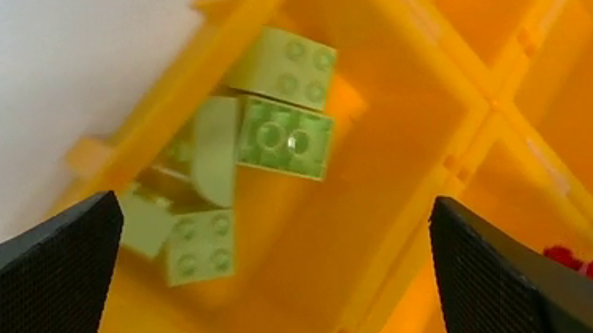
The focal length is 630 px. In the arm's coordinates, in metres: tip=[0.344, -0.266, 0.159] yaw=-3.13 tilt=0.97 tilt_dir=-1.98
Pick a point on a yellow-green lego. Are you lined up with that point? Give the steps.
Yellow-green lego: at (287, 66)
Where the gripper would land, going straight down: (116, 161)
Offset right in the image ≈ 0.074 m
Offset up in the image ≈ 0.044 m
Image right, in the arm's axes = (cos(yaw), sin(yaw)) = (cos(-3.13), sin(-3.13)) = (-1.000, -0.012)
Image up, in the arm's axes = (-sin(yaw), cos(yaw)) = (0.012, -1.000)
Move = offset right × image right + offset up × image up = 0.074 × (-1.000, -0.012) + 0.044 × (0.012, -1.000) = (-0.073, -0.045) m
New position = tip + move = (0.344, -0.266) + (-0.073, -0.045) = (0.271, -0.311) m
Distance to move = √((-0.073)² + (-0.045)²) = 0.086 m
Lined up (within 0.02 m)? 0.086 ≥ 0.02, so no
